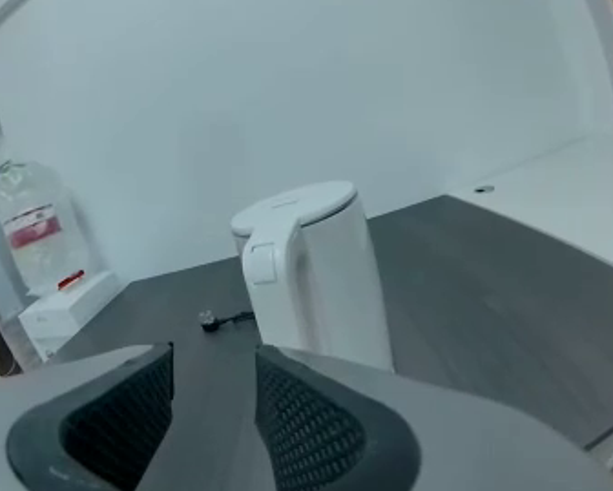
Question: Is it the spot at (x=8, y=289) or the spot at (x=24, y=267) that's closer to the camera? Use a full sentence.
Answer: Comparing the spot at (x=8, y=289) and the spot at (x=24, y=267), the smaller distance from the camera belongs to the spot at (x=24, y=267).

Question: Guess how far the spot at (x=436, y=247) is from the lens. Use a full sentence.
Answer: The distance between the lens and the spot at (x=436, y=247) is 64.4 cm.

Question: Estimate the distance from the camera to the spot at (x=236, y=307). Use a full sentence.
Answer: Looking through the camera, the spot at (x=236, y=307) is about 61.4 cm away.

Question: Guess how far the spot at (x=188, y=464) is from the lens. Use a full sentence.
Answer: Along the camera's viewing axis, the spot at (x=188, y=464) is 27.3 cm out.

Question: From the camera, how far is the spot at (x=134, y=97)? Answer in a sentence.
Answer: The distance from the camera to the spot at (x=134, y=97) comes out to 69.5 cm.

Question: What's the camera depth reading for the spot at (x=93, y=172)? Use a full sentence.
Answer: Along the camera's viewing axis, the spot at (x=93, y=172) is 76.1 cm out.

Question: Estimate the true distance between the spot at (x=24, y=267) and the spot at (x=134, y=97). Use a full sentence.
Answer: Going straight from the spot at (x=24, y=267) to the spot at (x=134, y=97) covers 69.0 cm.

